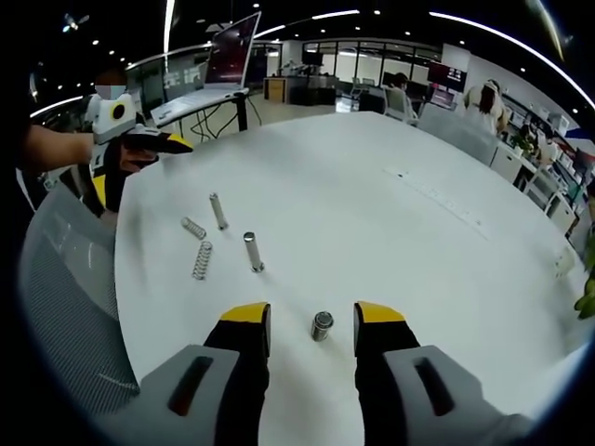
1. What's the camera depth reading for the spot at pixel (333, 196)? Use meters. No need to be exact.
0.34 m
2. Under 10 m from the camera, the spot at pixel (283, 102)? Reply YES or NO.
YES
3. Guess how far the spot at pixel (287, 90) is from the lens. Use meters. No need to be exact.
4.17 m
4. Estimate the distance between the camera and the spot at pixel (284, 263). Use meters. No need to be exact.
0.24 m
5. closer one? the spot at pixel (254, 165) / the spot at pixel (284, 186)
The spot at pixel (284, 186)
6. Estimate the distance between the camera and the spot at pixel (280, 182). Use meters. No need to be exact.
0.37 m
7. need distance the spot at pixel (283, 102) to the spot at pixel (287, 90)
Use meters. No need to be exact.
0.39 m
